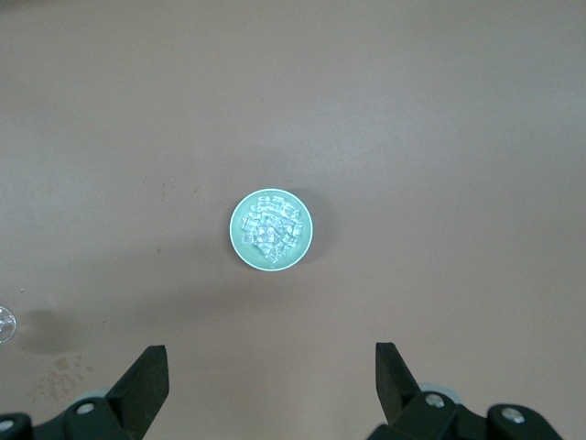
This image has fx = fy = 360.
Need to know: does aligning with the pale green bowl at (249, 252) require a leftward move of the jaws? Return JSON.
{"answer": true}

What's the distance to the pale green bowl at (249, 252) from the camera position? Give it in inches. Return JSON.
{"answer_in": 23.6}

